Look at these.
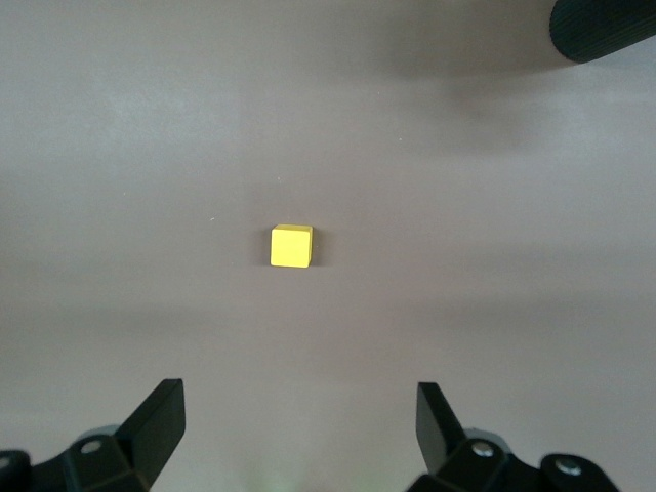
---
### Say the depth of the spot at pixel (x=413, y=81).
51.9 centimeters.

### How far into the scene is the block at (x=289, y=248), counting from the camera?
51.6 centimeters.

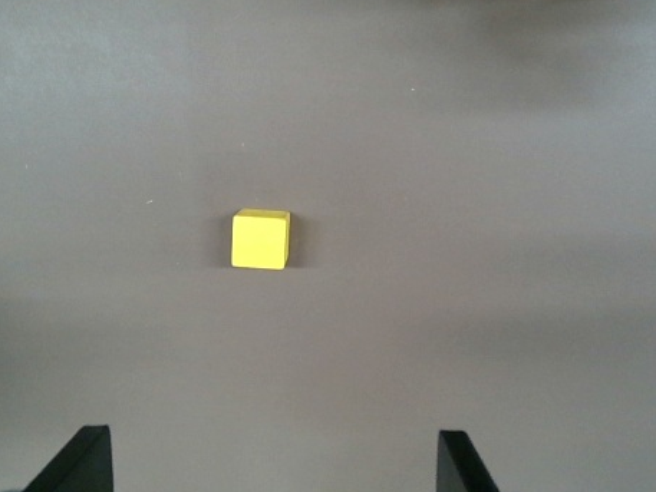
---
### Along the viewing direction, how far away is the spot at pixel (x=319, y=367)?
59.8 centimeters.

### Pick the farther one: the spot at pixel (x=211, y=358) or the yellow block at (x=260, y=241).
The spot at pixel (x=211, y=358).

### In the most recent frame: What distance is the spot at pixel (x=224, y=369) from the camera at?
60.0 centimeters.

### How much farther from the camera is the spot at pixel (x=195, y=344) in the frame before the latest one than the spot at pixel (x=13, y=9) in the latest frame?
8.4 centimeters.

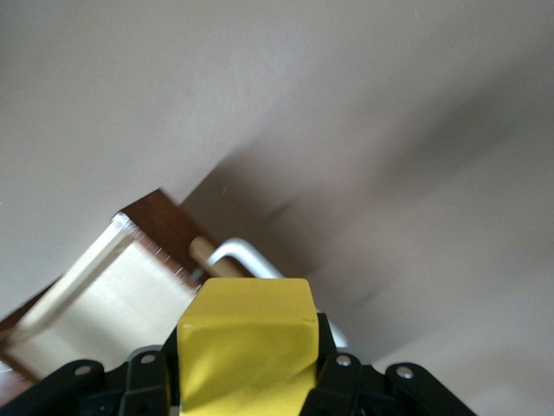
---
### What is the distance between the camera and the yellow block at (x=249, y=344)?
11.9 centimeters.

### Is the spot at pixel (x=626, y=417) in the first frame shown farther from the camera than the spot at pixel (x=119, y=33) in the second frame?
Yes.

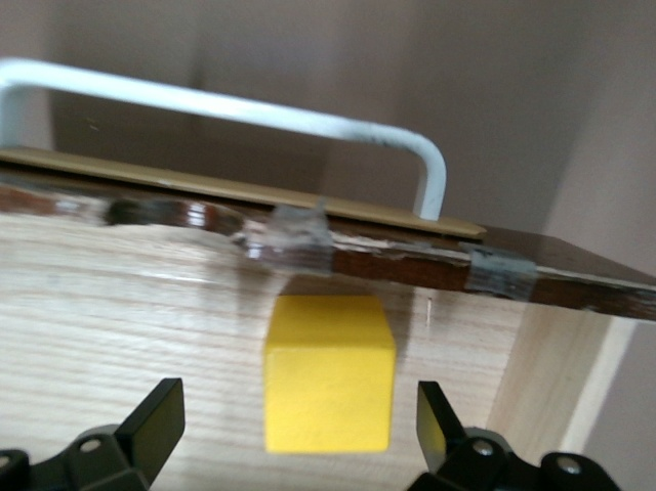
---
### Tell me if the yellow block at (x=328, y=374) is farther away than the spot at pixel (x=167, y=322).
No.

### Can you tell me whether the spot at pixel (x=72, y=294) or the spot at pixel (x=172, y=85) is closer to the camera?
The spot at pixel (x=72, y=294).

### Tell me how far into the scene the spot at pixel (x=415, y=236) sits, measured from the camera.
12.9 centimeters.

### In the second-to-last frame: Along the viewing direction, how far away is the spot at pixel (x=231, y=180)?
41.7 centimeters.

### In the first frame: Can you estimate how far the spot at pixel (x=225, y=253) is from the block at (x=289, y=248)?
11.7 centimeters.

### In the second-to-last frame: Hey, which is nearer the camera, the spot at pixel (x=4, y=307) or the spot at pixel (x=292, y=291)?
The spot at pixel (x=292, y=291).

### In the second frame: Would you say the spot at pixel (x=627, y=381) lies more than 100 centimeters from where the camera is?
No.

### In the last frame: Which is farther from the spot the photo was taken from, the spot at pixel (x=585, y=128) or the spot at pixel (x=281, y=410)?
The spot at pixel (x=585, y=128).

